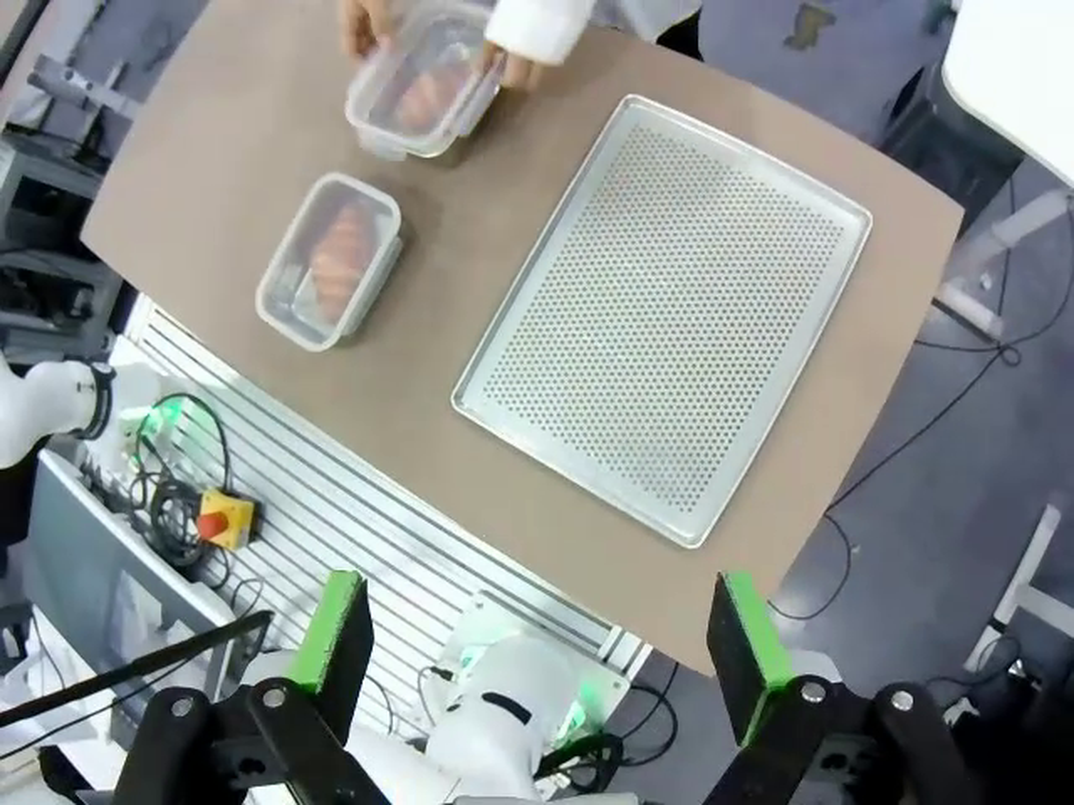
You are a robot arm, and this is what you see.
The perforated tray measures 0.31 m across.
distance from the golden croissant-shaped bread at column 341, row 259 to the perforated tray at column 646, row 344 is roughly 0.37 m
